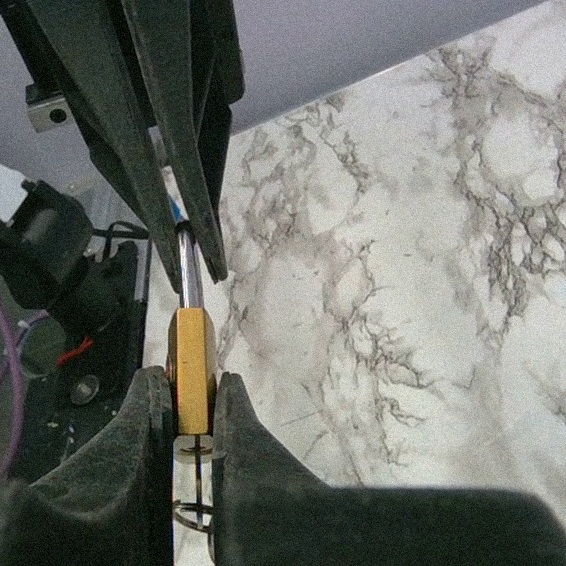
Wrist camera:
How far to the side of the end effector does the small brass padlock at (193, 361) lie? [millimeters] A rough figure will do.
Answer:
1 mm to the left
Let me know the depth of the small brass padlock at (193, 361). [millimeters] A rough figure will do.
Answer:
129 mm
